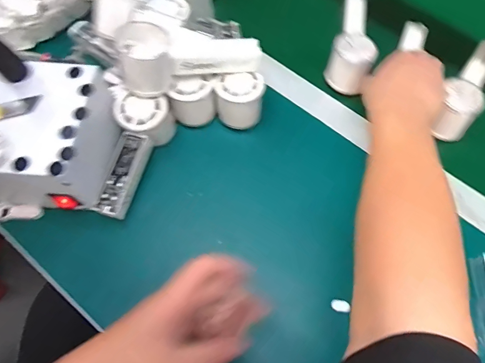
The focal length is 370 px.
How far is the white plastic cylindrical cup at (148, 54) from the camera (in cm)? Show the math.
Opposite edges: (144, 21), (144, 97)
Actual size ≈ 8.1 cm
Size in the image = 97 − 21 = 76 px
Depth = focal length × actual size ÷ size in the image = 370 × 8.1 ÷ 76 = 39.4 cm
